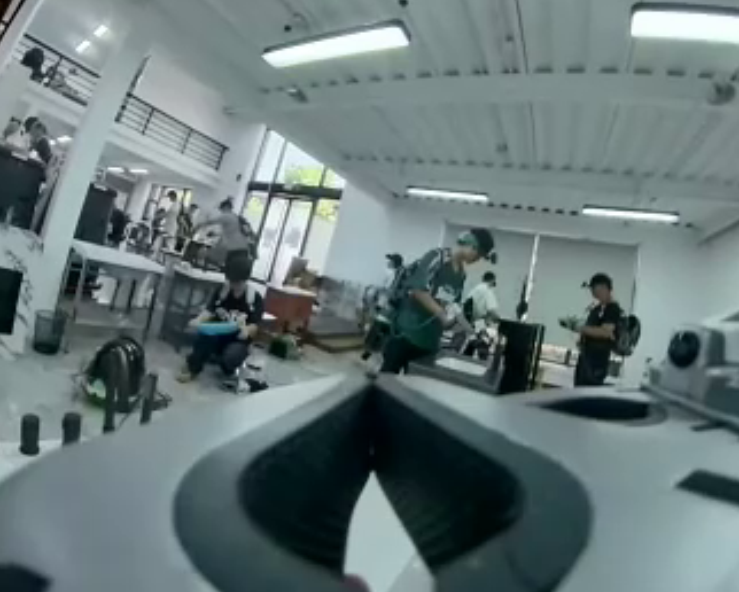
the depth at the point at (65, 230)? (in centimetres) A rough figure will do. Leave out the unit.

204

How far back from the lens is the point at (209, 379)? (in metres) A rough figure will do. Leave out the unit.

2.71

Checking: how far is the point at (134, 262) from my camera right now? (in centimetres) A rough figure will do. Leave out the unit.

253

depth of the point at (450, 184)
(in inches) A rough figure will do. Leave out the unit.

166

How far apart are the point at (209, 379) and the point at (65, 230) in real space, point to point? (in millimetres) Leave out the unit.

1596

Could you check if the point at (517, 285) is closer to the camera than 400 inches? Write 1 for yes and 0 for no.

1

